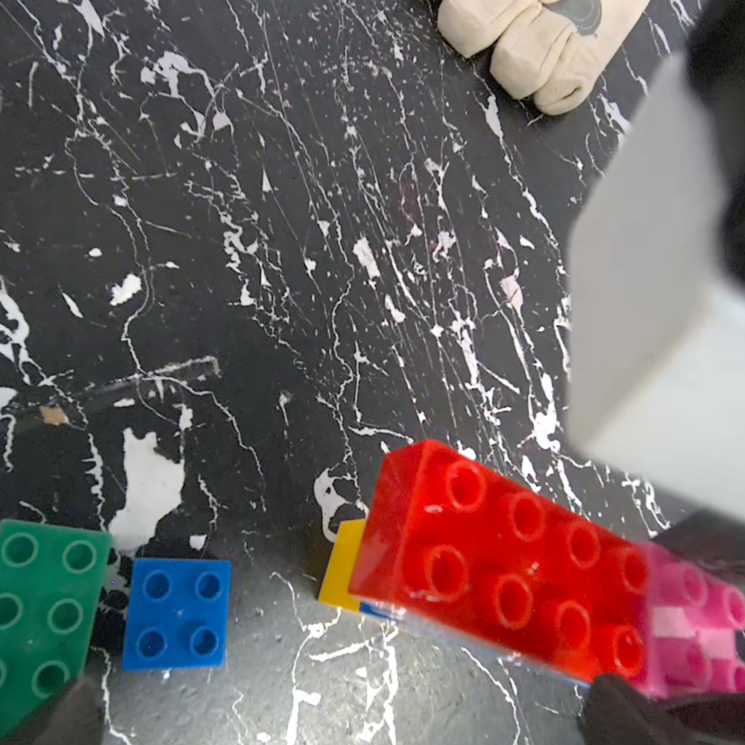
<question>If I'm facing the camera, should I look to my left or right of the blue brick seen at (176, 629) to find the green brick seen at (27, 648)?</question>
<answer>right</answer>
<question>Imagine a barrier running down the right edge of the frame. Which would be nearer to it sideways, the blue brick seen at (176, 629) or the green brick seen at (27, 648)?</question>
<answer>the blue brick</answer>
